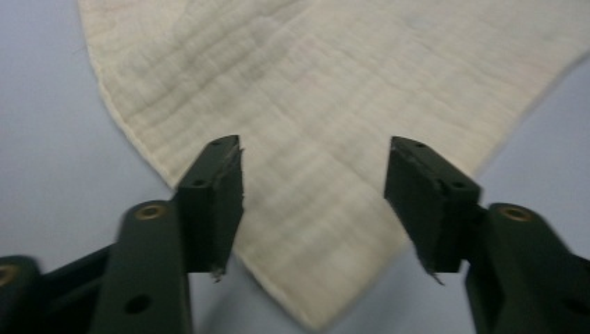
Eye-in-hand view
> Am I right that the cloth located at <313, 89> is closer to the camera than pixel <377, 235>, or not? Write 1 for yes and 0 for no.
0
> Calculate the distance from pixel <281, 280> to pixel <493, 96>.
0.140 m
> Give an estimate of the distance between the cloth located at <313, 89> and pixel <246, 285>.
0.095 m
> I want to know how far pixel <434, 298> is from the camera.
0.115 m
